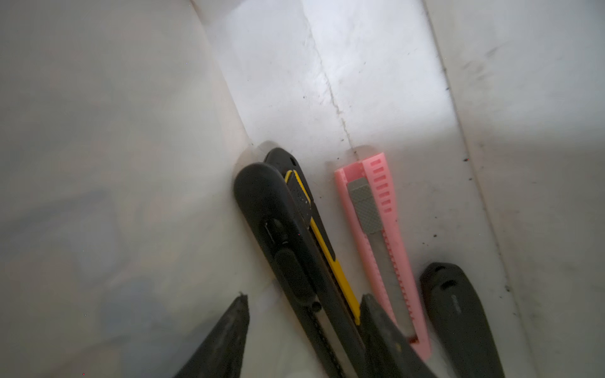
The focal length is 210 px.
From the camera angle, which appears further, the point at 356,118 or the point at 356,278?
the point at 356,278

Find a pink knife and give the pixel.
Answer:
(377, 209)

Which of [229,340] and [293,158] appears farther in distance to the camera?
[293,158]

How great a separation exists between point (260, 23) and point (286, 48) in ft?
0.067

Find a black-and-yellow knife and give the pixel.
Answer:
(327, 248)

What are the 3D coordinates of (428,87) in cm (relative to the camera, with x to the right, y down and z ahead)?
(7.1, -5.1, 11.8)

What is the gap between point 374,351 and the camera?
0.257ft

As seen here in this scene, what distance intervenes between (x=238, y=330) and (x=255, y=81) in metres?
0.123

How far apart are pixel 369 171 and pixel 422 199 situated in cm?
4.0

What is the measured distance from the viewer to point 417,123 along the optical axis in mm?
123

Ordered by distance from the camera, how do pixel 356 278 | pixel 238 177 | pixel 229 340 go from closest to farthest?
pixel 229 340 < pixel 238 177 < pixel 356 278

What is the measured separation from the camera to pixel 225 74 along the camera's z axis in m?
0.130

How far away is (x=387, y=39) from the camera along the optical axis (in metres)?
0.118

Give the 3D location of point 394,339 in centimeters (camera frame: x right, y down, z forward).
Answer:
(3.0, 4.6, 6.8)

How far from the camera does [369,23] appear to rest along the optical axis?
11.9 centimetres

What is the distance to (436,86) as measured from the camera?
117 millimetres

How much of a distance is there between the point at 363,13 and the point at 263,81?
6.6cm

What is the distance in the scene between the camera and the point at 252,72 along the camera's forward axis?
129 mm

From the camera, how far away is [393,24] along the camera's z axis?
4.59 inches

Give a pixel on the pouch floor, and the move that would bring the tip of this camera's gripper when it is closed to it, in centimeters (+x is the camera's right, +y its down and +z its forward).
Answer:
(360,82), offset (3.4, -10.7, 2.8)

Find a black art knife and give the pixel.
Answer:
(281, 228)
